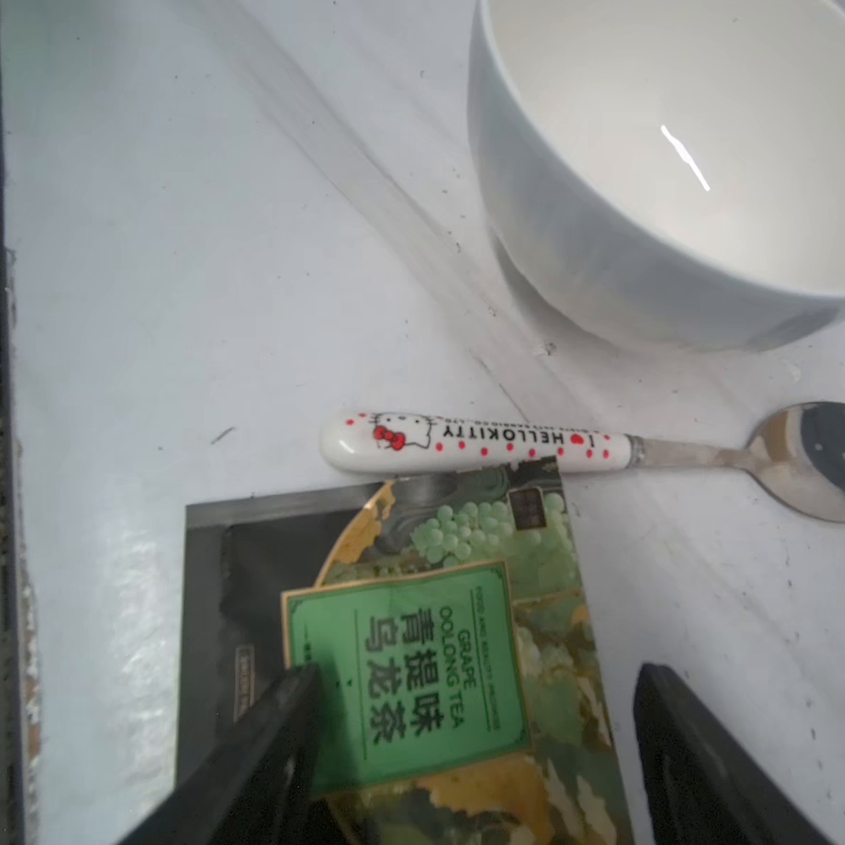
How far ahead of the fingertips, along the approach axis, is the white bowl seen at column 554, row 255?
Around 4.4 cm
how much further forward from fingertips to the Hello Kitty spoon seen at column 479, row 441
Around 4.3 cm
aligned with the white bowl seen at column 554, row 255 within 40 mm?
No
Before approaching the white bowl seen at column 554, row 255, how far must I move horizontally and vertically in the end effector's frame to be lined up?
1.5 cm right; 7.2 cm up
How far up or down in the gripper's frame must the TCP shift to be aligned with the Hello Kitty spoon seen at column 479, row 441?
3.0 cm up
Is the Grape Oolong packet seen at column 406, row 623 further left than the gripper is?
Yes
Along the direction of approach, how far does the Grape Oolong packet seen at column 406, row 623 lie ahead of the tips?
Around 1.1 cm
